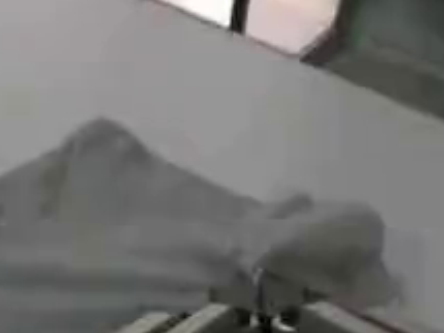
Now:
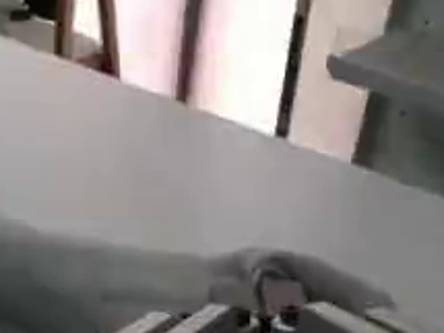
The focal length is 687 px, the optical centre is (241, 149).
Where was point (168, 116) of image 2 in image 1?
out of view
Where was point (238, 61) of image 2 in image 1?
out of view
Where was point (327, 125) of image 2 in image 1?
out of view
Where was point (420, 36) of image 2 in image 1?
out of view
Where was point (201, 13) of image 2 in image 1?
out of view
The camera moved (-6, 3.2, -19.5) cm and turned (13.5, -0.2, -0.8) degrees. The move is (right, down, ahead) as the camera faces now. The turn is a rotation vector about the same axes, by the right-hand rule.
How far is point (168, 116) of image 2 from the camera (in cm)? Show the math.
Same point in image 1: out of view, so can't triangulate
Depth by eye ≈ 63.6 cm
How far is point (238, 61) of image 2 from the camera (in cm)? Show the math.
Same point in image 1: out of view, so can't triangulate
Depth by eye ≈ 199.9 cm
